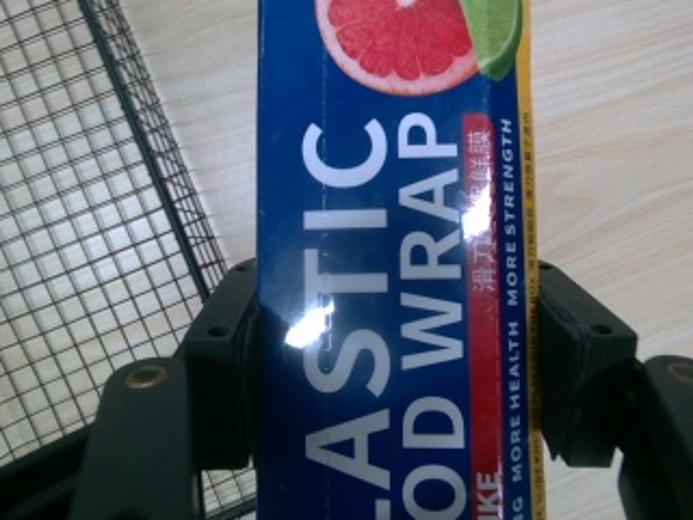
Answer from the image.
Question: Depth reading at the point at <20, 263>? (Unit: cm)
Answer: About 24.7 centimetres

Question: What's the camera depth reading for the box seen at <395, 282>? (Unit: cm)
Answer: About 6.6 centimetres

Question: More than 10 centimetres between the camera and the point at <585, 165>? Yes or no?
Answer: Yes

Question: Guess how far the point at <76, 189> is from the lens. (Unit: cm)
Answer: About 24.7 centimetres

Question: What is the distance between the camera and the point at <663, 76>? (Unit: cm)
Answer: About 27.3 centimetres

